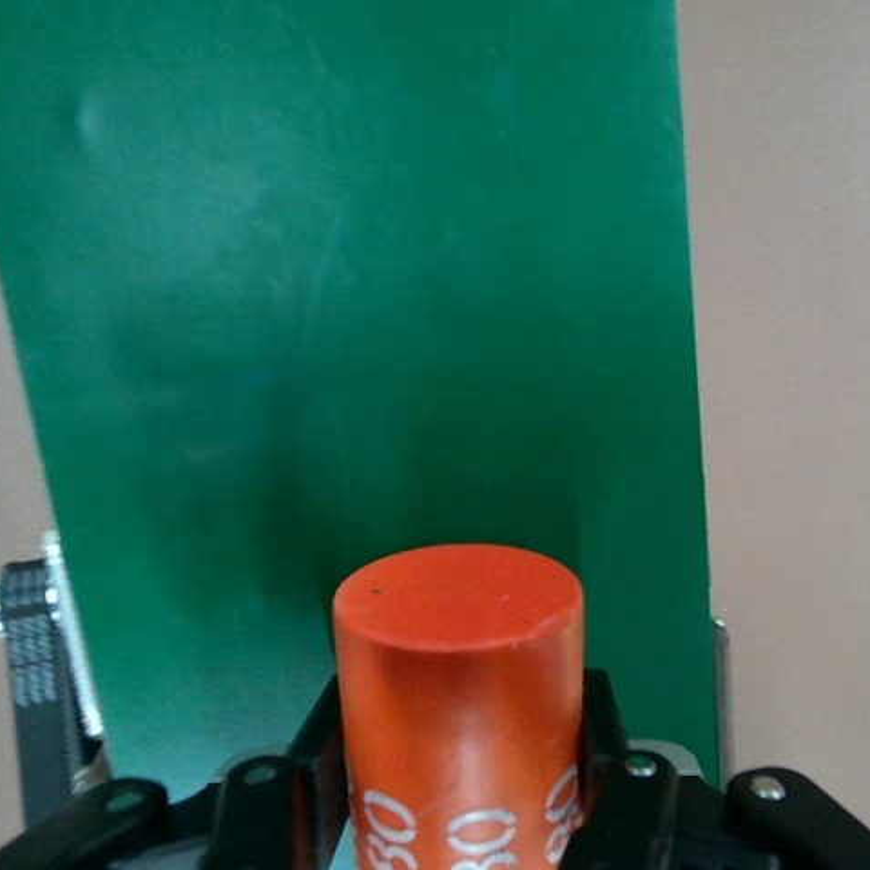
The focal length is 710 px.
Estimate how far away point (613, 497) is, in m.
0.174
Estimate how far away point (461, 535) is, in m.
0.167
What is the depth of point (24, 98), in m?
0.133
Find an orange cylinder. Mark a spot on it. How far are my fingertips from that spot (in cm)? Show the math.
Where the fingertips would meet: pixel (470, 708), depth ≈ 16.4 cm
Orange cylinder: pixel (459, 635), depth ≈ 11.3 cm
Ahead = object depth − fingertip depth = 11.3 − 16.4 = -5.1 cm
Right of the fingertips ≈ 0.1 cm
Down from the fingertips ≈ -3.1 cm
Distance = √(ahead² + right² + down²) = √((-5.1)² + 0.1² + (-3.1)²) = 6.0 cm
